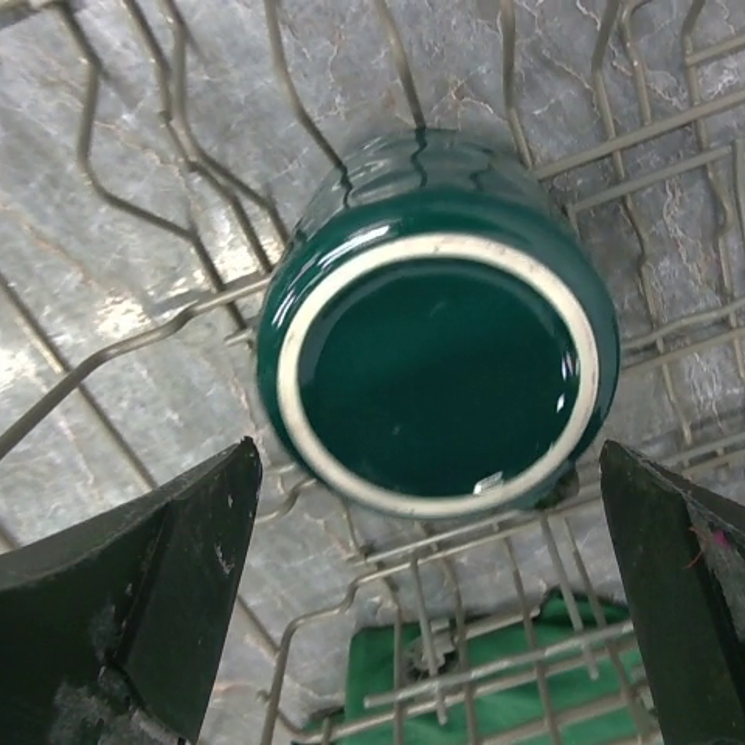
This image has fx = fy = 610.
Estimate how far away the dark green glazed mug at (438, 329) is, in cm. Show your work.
Real size: about 7.9 cm
Edge pixels: (283, 256), (609, 410)
Size in pixels = sqrt((609 - 283)^2 + (410 - 256)^2) = 361 px
Depth = focal length * real size / size in pixels = 610 * 7.9 / 361 = 13.3 cm
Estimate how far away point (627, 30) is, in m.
0.189
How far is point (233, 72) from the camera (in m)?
0.186
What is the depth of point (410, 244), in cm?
11.6
